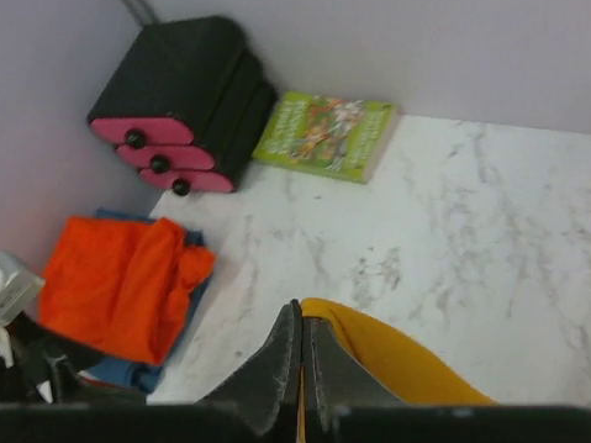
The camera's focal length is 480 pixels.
Operator: farther from camera: the spot at (117, 180) or the spot at (515, 14)? Reply in plain English.
Robot: The farther one is the spot at (117, 180).
Operator: Estimate depth: the spot at (162, 390). Report lengths in cm. Round it. Reply in plain English.
Robot: Roughly 64 centimetres from the viewpoint.
Operator: Work out how far the spot at (57, 240) is from the camera's viewpoint. Report lengths in cm. Round it. Reply in plain English.
Robot: I'd estimate 75 centimetres.
Operator: Report the depth value at the spot at (518, 174). Report lengths in cm. Round it. Reply in plain English.
Robot: Around 61 centimetres.
Operator: The spot at (489, 136): how much farther than the spot at (527, 27)? Report lengths in cm. Round it. Reply in plain English.
Robot: Just about 13 centimetres.
Operator: Give me the direct distance from the spot at (117, 180) to the spot at (518, 174). Report lengths in cm. Round it. Reply in plain English.
Robot: Looks like 62 centimetres.
Operator: Tell me the distance between the spot at (515, 14) and the spot at (162, 390). Report lengths in cm. Round it. Reply in plain English.
Robot: Straight line: 62 centimetres.
